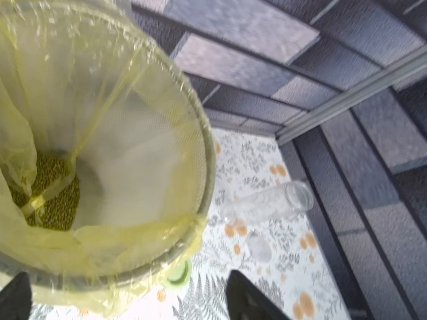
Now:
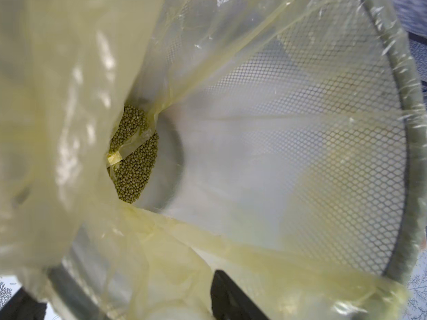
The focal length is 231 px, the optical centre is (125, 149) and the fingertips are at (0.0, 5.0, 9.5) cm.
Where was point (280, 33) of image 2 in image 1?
[133, 86]
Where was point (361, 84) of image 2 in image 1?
[180, 108]
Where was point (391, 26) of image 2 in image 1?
[179, 75]
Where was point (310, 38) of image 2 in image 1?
[149, 87]
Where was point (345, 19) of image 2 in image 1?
[160, 74]
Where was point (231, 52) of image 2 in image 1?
[108, 102]
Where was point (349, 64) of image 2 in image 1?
[171, 98]
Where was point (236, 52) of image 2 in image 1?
[112, 101]
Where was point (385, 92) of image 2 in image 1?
[189, 111]
